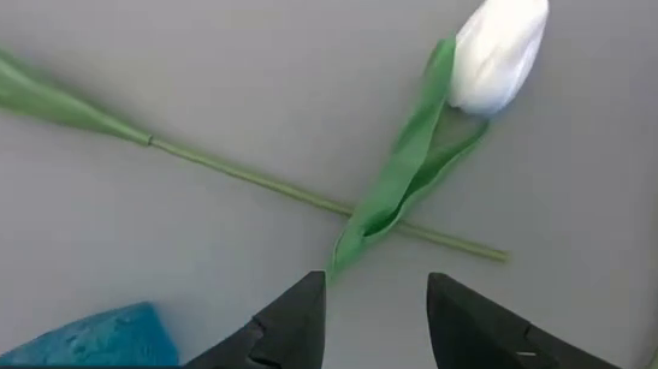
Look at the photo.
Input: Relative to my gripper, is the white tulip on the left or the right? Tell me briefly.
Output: Right!
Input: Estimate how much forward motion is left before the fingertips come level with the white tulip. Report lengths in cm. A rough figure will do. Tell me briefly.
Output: About 5 cm along the axis.
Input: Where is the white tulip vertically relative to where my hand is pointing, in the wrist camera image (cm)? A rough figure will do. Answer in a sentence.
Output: That's 6 cm up, gripper frame.
